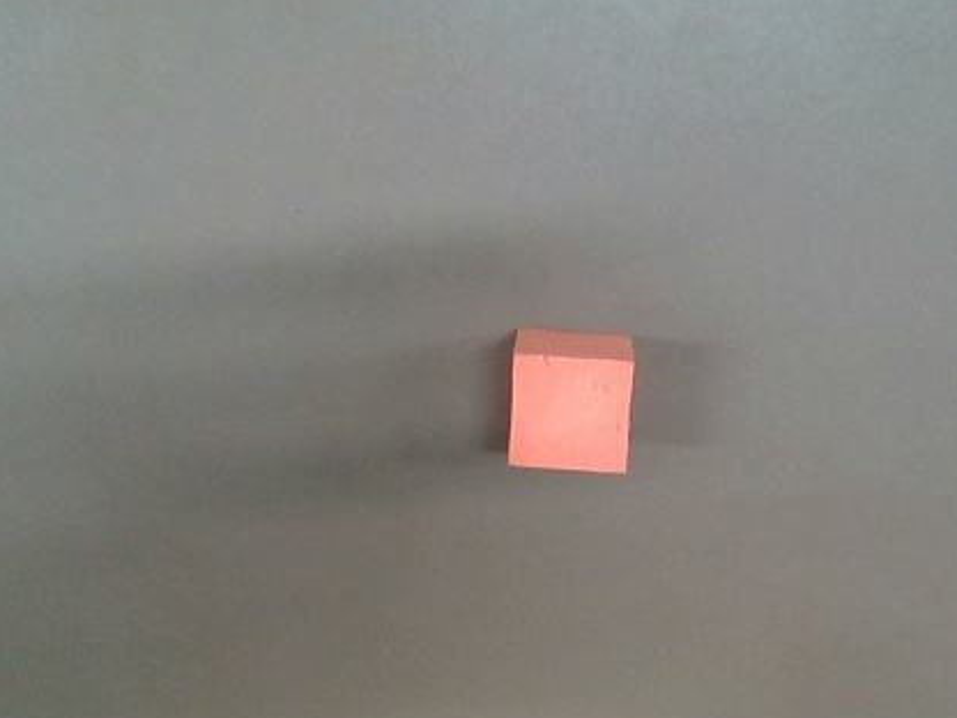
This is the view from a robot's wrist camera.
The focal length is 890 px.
> In this picture, how far from the camera is the orange block located at x=571, y=376?
Its depth is about 446 millimetres.
> Would the orange block located at x=571, y=376 make it through a 30 millimetres-wide passage? (yes/no)
no
